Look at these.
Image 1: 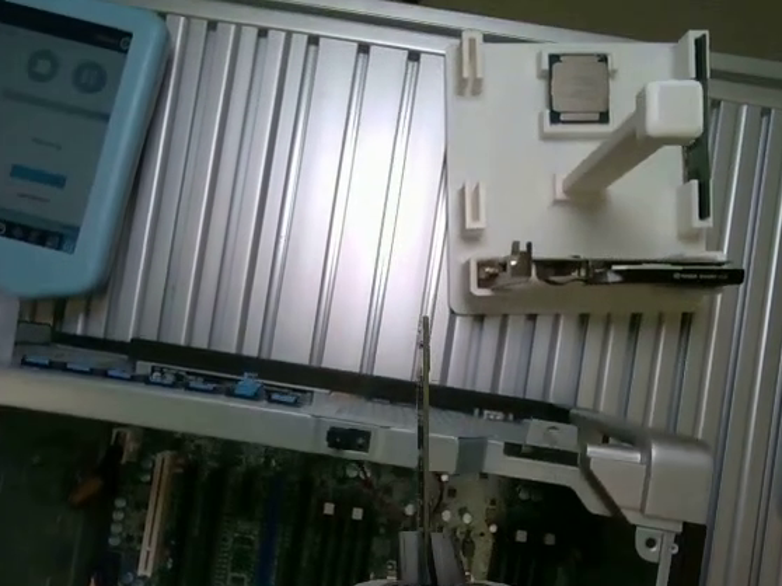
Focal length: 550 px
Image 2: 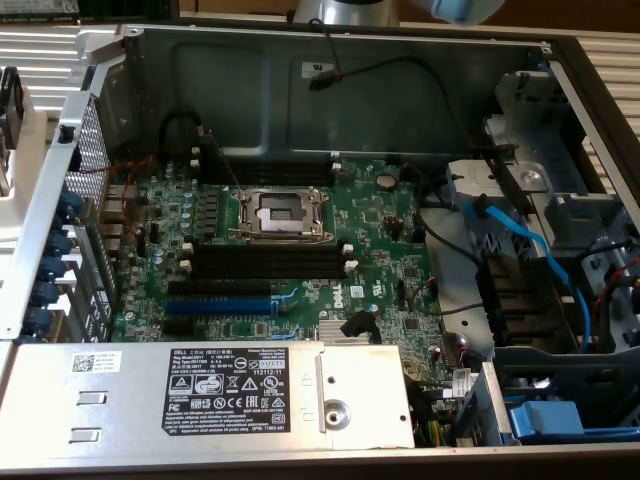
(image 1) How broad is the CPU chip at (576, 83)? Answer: 4.5 cm
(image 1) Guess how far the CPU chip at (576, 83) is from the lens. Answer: 40.7 cm
